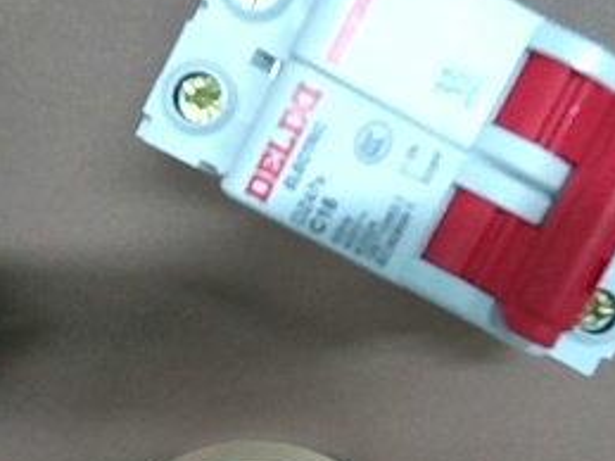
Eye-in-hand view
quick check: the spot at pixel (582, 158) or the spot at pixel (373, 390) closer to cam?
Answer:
spot at pixel (582, 158)
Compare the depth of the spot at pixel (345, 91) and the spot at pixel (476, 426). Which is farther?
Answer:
spot at pixel (476, 426)
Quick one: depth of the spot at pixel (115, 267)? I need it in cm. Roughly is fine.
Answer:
17
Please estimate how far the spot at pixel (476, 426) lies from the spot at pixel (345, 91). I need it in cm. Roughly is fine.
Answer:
9
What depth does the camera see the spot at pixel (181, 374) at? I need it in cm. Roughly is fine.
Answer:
17
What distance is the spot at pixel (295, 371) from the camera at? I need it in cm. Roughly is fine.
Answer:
17
